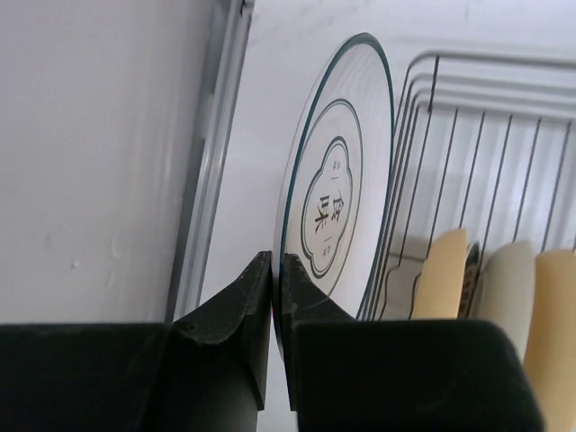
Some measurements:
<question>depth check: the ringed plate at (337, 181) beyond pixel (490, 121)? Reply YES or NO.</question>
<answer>NO</answer>
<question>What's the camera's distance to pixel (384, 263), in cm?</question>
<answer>45.6 cm</answer>
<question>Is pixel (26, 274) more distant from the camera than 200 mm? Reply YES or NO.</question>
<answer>YES</answer>
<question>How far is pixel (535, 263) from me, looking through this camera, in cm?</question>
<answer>28.7 cm</answer>
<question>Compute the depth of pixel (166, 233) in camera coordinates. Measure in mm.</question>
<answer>561 mm</answer>
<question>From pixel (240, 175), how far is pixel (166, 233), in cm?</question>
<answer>16.1 cm</answer>
